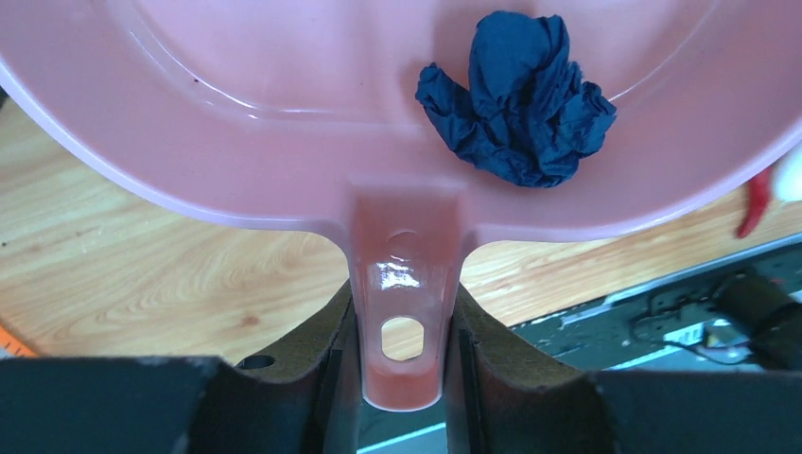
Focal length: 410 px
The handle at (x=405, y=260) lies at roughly 9.5 cm from the camera.
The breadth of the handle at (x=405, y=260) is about 2.5 cm.
